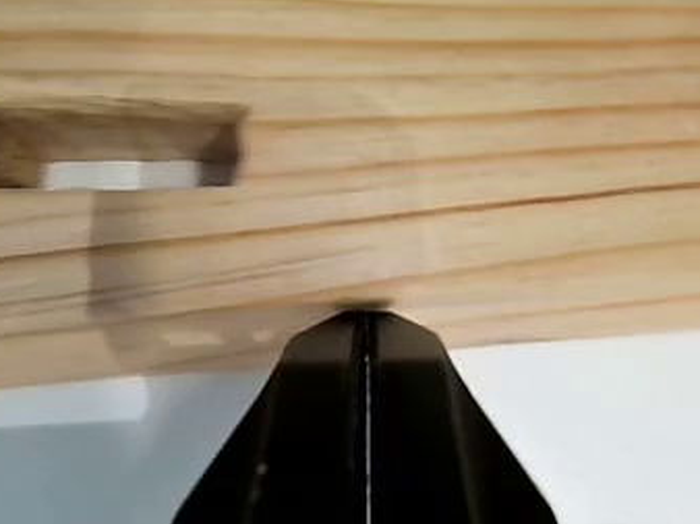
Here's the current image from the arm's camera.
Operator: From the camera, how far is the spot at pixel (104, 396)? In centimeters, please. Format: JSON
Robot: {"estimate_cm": 10.7}
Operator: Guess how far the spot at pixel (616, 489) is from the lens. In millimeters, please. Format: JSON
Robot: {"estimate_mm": 108}
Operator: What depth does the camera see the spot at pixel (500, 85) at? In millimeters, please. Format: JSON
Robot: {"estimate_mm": 110}
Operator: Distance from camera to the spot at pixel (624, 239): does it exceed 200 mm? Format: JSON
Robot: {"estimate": false}
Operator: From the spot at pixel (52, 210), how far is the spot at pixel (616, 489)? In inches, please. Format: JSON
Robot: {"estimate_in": 4.0}
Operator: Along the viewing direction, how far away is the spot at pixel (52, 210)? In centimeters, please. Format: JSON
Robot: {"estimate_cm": 9.1}
